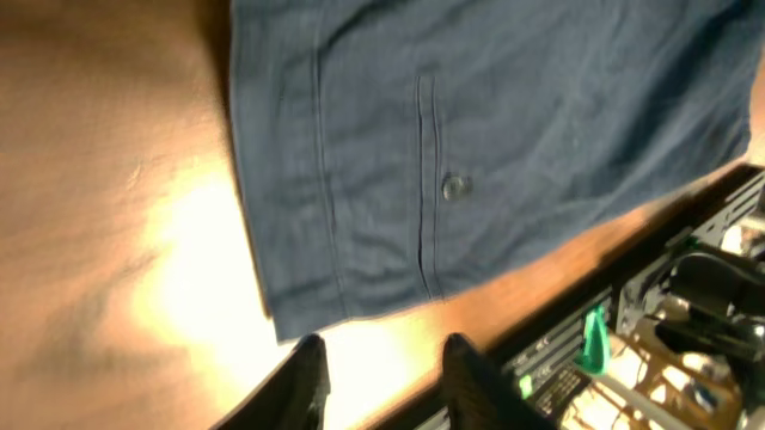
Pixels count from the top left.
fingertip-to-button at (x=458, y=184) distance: 6.5 inches
